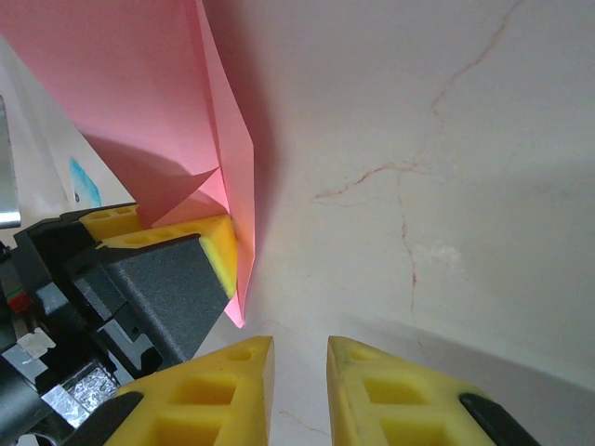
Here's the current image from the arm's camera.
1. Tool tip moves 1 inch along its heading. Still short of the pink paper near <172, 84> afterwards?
yep
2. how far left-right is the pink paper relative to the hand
left: 2.1 inches
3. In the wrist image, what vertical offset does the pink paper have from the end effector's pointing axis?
up: 2.2 inches
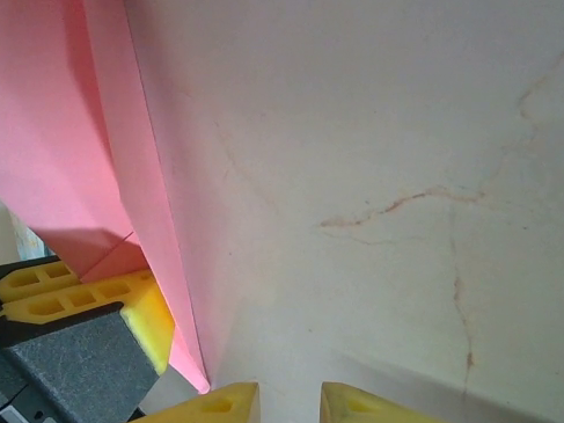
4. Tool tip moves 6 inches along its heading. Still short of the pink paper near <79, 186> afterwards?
nope
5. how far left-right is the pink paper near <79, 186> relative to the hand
left: 3.0 inches
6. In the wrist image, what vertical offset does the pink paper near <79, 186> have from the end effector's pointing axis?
up: 0.7 inches
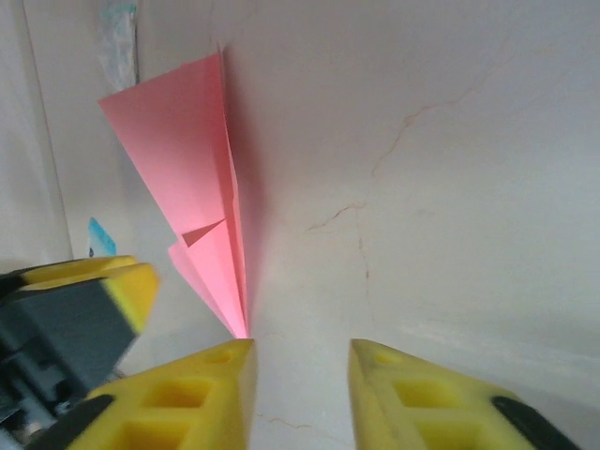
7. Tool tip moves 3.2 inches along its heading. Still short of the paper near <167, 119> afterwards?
yep
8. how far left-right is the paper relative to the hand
left: 3.3 inches
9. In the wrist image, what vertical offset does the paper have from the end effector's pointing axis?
up: 1.1 inches
